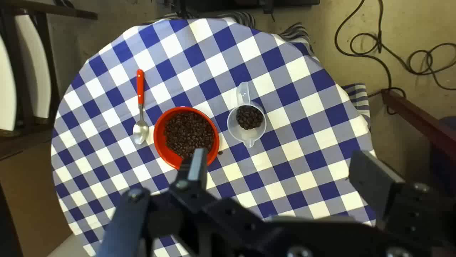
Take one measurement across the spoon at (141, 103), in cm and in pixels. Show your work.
Real span ≈ 18.5 cm
Edges: (140, 144), (143, 72)
Span in pixels = √((143 - 140)² + (144 - 72)²) = 72 px
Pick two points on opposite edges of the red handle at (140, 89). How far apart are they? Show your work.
Real span ≈ 8.7 cm
Edges: (140, 69), (140, 104)
Span in pixels = 104 - 69 = 35 px
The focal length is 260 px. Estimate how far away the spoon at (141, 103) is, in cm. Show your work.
Depth = focal length × real span / span in pixels = 260 × 18.5 / 72 = 66.8 cm
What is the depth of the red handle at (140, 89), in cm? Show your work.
Depth = focal length × real span / span in pixels = 260 × 8.7 / 35 = 64.6 cm
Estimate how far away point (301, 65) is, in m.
0.579
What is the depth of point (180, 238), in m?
0.113
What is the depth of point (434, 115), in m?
1.243
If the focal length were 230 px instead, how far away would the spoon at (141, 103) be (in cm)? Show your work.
Depth = focal length × real span / span in pixels = 230 × 18.5 / 72 = 59.1 cm
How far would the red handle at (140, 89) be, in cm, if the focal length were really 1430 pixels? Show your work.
Depth = focal length × real span / span in pixels = 1430 × 8.7 / 35 = 355.5 cm
